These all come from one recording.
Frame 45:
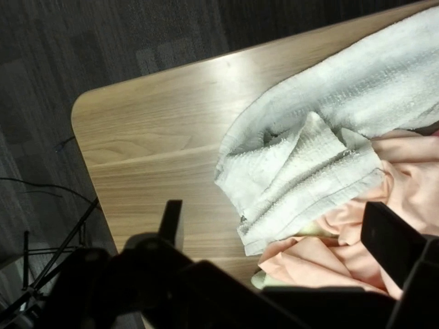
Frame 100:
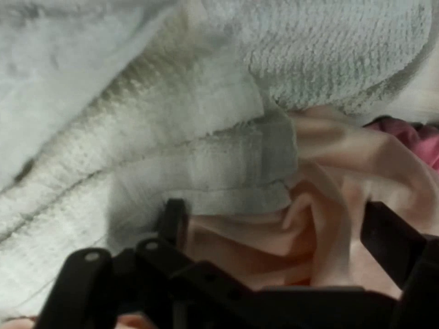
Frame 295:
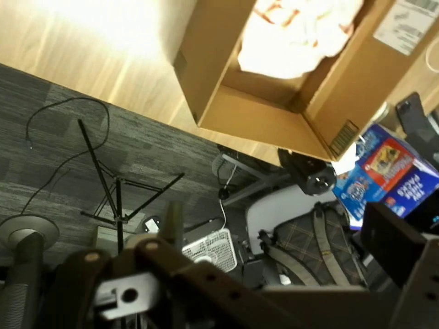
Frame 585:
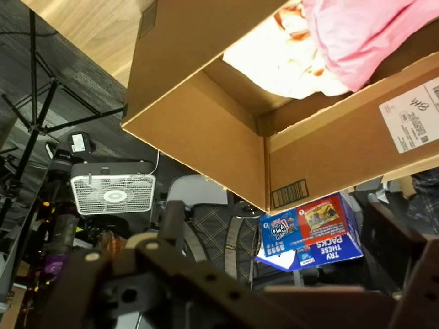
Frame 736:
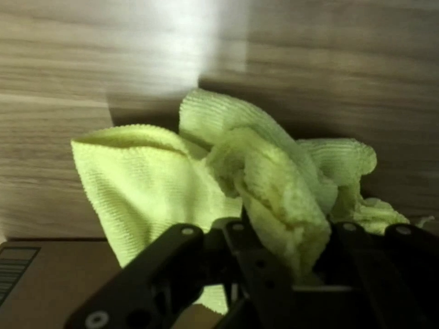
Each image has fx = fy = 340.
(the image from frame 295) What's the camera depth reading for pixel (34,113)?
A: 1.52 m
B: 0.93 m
A
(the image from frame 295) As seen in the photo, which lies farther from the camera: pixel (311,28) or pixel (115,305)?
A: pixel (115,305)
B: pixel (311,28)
B
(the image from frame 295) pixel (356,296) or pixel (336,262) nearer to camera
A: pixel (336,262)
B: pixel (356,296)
B
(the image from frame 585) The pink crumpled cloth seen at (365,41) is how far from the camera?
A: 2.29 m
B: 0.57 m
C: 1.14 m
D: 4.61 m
B
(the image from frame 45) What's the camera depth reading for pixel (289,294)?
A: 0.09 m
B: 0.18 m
A
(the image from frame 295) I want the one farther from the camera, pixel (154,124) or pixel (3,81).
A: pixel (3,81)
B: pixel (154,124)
B
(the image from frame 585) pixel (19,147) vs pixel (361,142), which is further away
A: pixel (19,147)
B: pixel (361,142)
A
